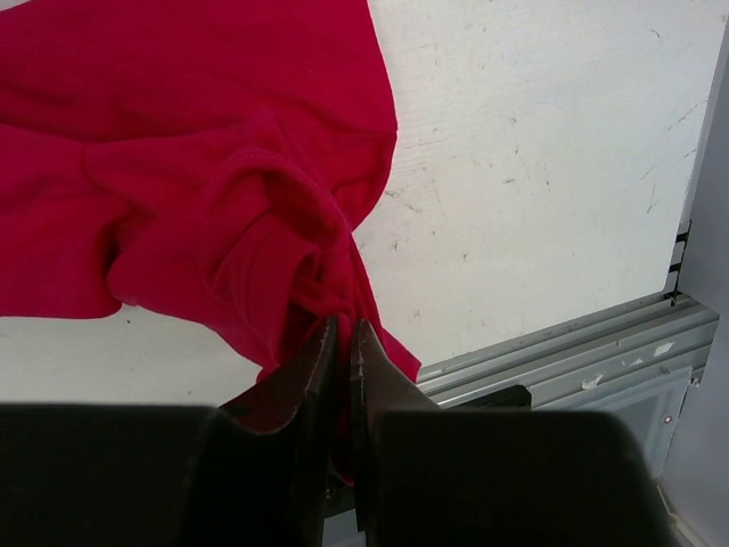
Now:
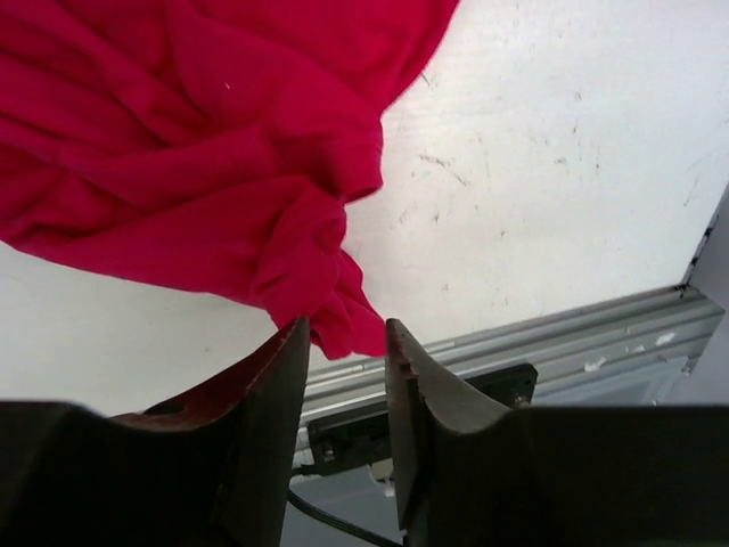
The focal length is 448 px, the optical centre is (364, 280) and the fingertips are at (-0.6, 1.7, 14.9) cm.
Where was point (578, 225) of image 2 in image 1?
[540, 241]
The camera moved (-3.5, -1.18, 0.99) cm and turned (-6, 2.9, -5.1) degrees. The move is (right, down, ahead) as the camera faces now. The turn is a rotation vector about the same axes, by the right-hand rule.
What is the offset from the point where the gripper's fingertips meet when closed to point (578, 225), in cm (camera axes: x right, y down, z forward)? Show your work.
In image 1: (540, 241)
Lens distortion: small
With the camera's turn undone = (540, 241) rotated by (6, -2.9, 5.1) degrees = (521, 209)
Parallax in x = 521 − 578 = -57 px
Pixels from centre = 521 − 364 = 157 px
Depth = (focal length × move right − pixels from centre × move ahead) / parallax = (448 × (-3.5) − 157 × 0.99) / (-57) = (-1568 − 155.43) / (-57) = -1723.43 / (-57) = 30.2 cm
Right of the camera = (x − centre x) × depth / focal length = (578 − 364) × 30.2 / 448 = 14.4 cm
Down from the camera = (y − centre y) × depth / focal length = (225 − 280) × 30.2 / 448 = -3.7 cm
Offset = (right, down, depth) − fingertips = (14.4, -3.7, 30.2) − (-0.6, 1.7, 14.9) = (15.0, -5.4, 15.3) cm
If I closed now, would that point be between the fingertips? no
